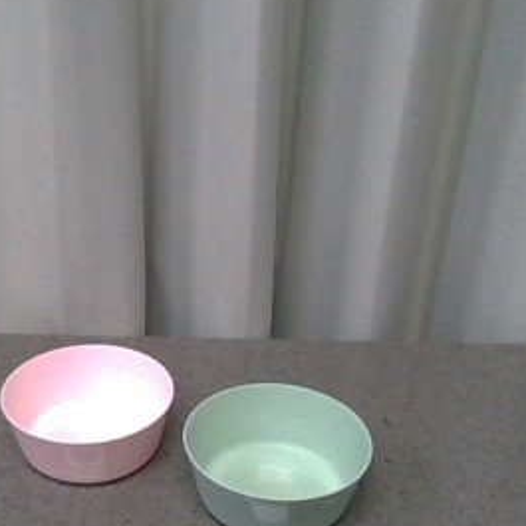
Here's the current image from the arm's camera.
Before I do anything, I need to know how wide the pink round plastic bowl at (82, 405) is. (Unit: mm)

Just about 113 mm.

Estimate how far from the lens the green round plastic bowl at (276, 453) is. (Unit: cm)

Roughly 55.0 cm.

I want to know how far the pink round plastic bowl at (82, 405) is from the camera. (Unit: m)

Its depth is about 0.601 m.

